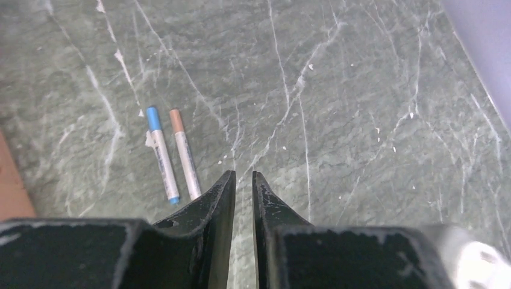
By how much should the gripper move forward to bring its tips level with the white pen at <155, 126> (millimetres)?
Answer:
Around 140 mm.
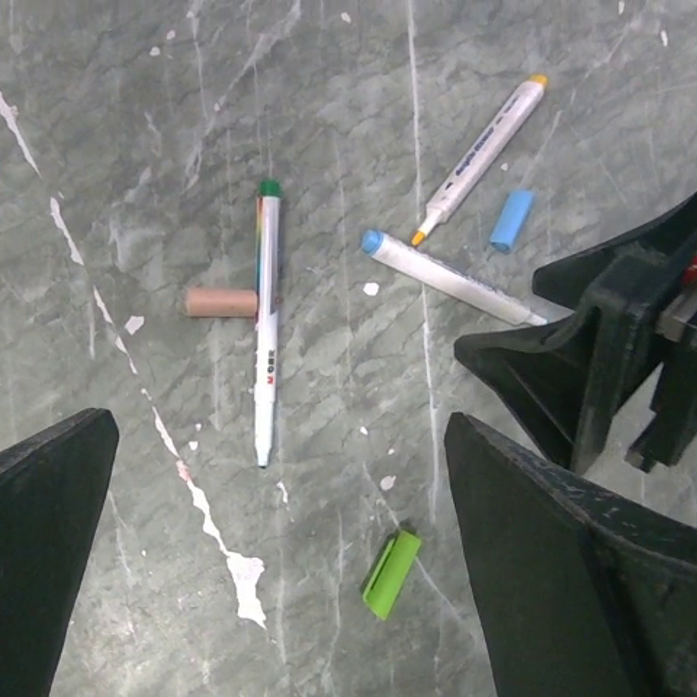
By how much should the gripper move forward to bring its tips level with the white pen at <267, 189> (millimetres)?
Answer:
Around 155 mm.
